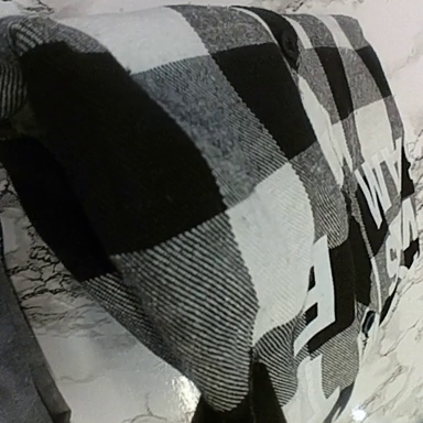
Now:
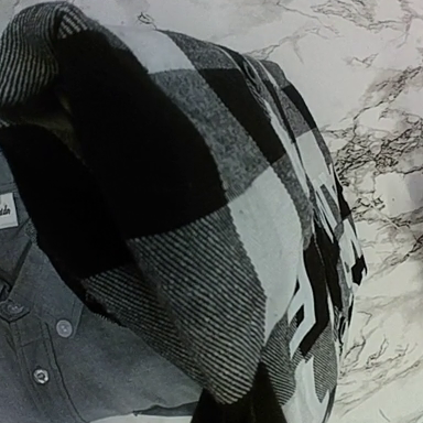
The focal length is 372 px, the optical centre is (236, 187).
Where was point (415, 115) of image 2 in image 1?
hidden
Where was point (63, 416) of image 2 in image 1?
out of view
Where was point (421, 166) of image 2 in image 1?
hidden
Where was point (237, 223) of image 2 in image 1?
moved
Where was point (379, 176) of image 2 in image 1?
hidden
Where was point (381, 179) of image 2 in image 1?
hidden
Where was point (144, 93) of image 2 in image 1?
on the gripper
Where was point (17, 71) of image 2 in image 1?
on the gripper
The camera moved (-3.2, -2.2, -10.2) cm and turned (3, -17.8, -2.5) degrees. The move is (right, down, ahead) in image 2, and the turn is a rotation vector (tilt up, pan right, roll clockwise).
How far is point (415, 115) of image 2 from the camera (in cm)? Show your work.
Same point in image 1: hidden, so can't triangulate
Estimated depth ≈ 32.2 cm
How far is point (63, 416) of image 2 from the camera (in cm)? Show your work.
Same point in image 1: out of view, so can't triangulate
Estimated depth ≈ 22.2 cm
